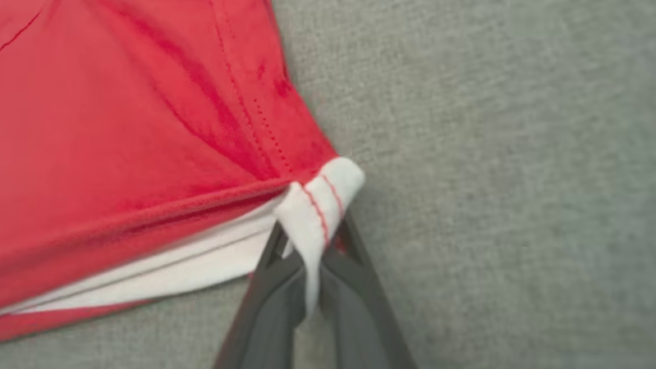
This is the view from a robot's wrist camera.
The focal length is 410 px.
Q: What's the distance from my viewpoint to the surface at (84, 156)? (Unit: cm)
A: 13.4 centimeters
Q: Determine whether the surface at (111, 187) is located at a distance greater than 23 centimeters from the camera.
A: No
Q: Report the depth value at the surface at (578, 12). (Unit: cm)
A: 10.0 centimeters
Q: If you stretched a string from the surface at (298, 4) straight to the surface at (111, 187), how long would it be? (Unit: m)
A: 0.086 meters
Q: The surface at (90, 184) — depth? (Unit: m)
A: 0.129 meters
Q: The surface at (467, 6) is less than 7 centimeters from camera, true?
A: No
